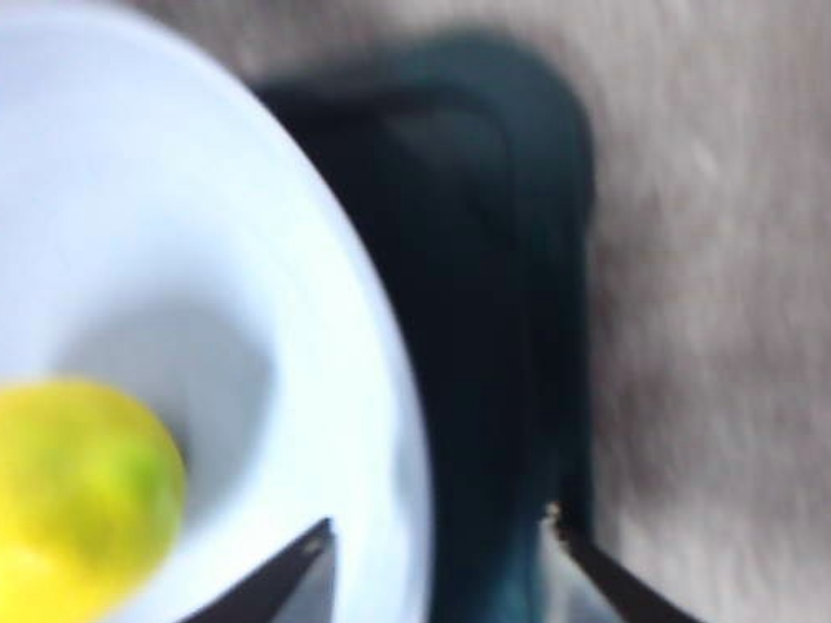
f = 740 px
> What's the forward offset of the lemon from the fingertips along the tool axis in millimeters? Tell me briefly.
Approximately 10 millimetres.
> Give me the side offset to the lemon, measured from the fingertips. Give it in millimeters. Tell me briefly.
It comes to 72 millimetres to the left.
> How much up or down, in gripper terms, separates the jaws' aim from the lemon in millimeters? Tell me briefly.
Estimate: 6 millimetres up.
